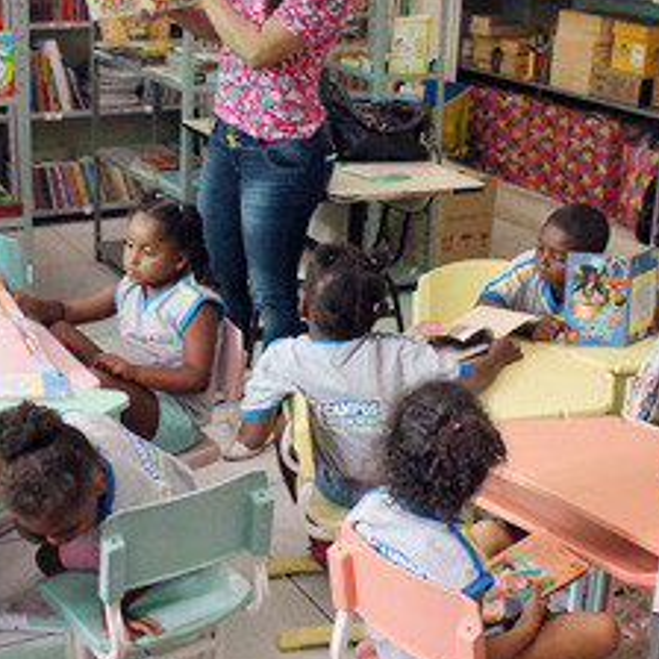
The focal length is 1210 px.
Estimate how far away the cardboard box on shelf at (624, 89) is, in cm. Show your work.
Endpoints: (590, 80), (651, 96)
True span ≈ 29.5 cm
Apparent span = √((651 − 590)² + (96 − 80)²) = 63 px
Distance from the camera = focal length × true span / apparent span = 1210 × 29.5 / 63 = 566.6 cm
